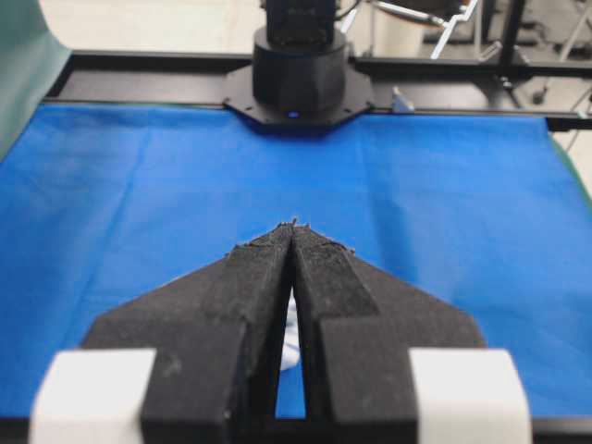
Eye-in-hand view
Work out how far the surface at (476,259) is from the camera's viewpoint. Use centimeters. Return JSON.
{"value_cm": 12.6}
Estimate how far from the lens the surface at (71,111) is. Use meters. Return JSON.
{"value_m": 0.809}
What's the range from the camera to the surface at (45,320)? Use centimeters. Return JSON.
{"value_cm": 9.5}
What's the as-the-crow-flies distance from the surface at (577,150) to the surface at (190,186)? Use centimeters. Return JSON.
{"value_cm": 51.2}
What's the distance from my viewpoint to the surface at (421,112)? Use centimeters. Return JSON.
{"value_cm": 82.7}
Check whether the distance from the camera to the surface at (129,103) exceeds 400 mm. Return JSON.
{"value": true}
